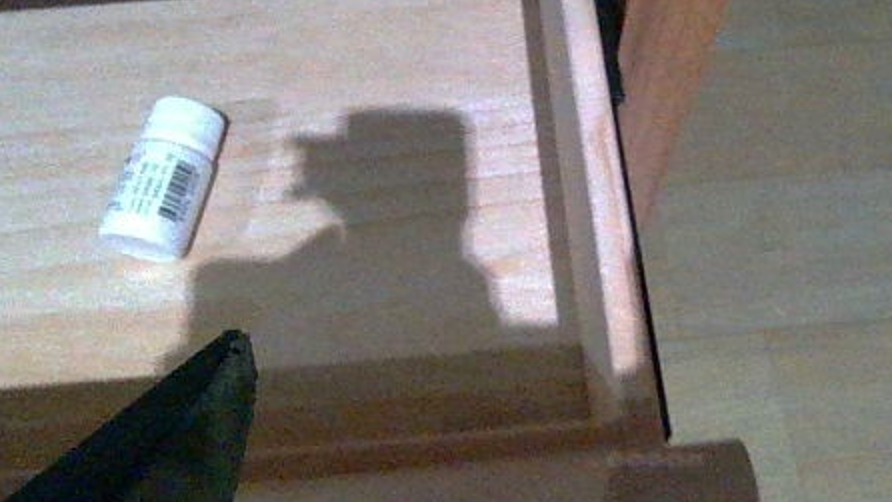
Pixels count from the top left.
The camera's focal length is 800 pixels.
> Moving the tiny white cylindrical medicine bottle toward the open honey-coloured wooden drawer at [579, 197]: is that a move to the left or to the right in this view?
right
> Would a finger opening of 0.018 meters be too small for the tiny white cylindrical medicine bottle? Yes or no?
yes
